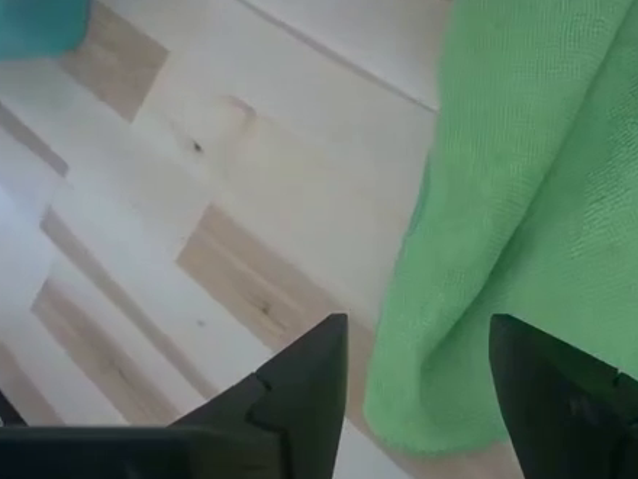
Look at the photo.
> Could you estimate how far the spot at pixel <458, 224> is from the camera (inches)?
7.0
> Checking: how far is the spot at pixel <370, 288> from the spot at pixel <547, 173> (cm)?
9.0
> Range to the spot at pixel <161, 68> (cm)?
27.5
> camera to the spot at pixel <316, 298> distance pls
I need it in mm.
223
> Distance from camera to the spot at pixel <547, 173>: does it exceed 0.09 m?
yes
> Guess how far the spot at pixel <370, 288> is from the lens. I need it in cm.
21.3
